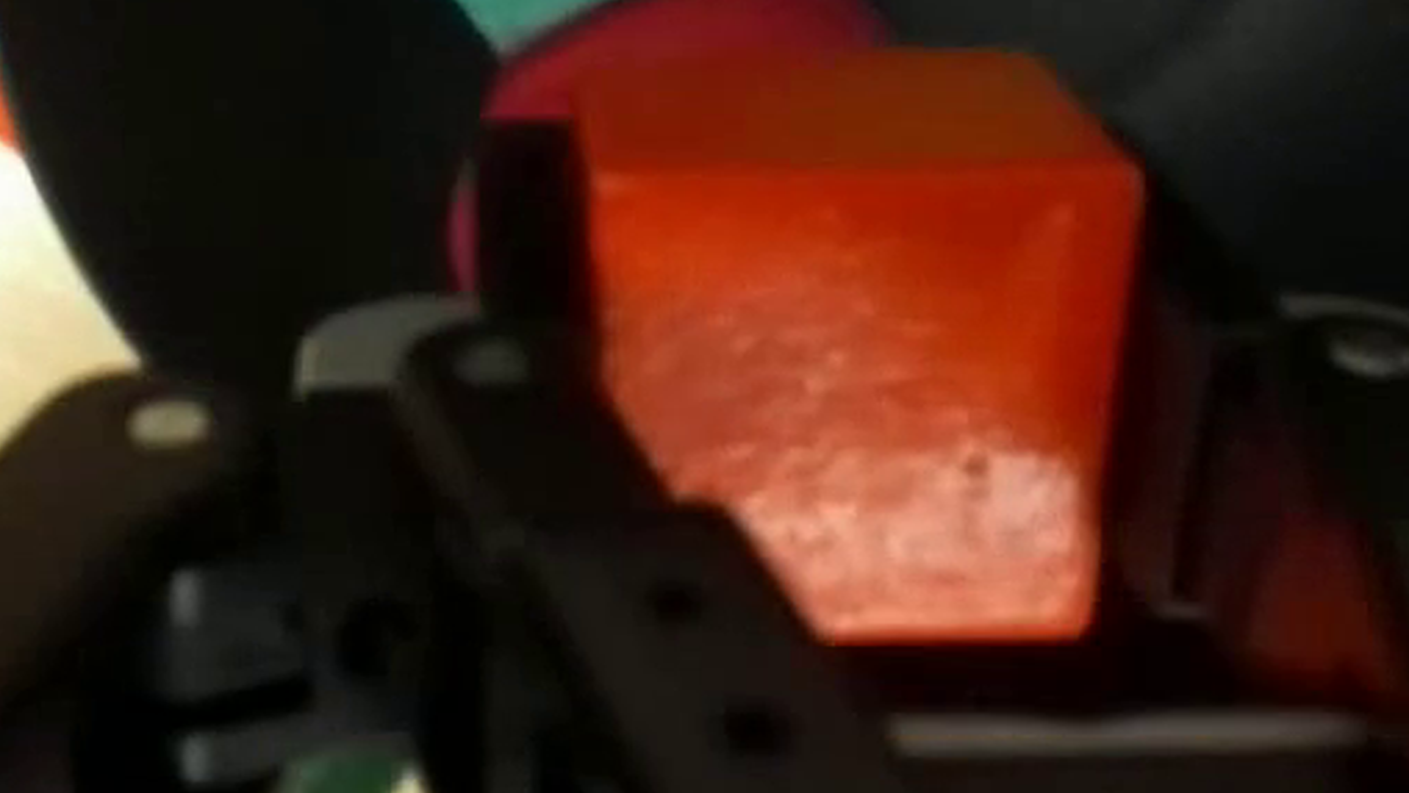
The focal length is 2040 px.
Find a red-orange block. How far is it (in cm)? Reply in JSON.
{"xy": [869, 212], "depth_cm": 14.4}
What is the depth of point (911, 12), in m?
0.247
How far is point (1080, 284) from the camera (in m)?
0.145
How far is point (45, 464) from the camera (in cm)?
11.3
